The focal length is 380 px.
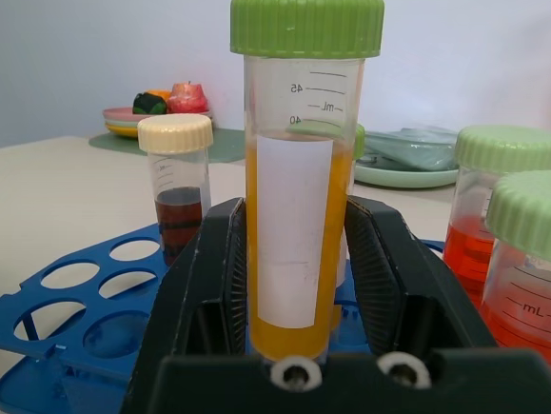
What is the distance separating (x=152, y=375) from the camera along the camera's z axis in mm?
61

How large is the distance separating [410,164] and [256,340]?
1.158 ft

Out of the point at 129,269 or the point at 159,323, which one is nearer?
the point at 159,323

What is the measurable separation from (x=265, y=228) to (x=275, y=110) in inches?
1.21

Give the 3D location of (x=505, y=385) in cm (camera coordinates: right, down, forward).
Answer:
(3.2, 2.5, 5.3)

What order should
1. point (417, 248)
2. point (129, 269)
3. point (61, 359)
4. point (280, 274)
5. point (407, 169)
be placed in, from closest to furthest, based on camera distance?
1. point (417, 248)
2. point (280, 274)
3. point (61, 359)
4. point (129, 269)
5. point (407, 169)

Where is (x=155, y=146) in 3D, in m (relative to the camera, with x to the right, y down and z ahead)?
(-0.052, -0.027, 0.162)

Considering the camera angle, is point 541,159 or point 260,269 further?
point 541,159

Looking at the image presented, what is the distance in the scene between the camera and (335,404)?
5.1cm

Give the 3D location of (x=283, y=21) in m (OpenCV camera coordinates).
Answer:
(0.002, -0.036, 0.073)

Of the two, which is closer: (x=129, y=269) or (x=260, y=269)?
(x=260, y=269)

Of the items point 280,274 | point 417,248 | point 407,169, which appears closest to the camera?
point 417,248

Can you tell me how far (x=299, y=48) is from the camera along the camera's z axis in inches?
2.94

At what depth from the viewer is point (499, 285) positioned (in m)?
0.10

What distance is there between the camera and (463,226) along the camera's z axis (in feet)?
0.51

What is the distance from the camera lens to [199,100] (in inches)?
27.91

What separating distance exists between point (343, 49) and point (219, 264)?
48 millimetres

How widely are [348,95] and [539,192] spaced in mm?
53

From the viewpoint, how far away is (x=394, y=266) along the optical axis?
7.2 centimetres

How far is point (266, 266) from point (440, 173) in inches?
14.62

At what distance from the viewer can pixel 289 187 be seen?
9.1cm

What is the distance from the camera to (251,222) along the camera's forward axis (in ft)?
0.33
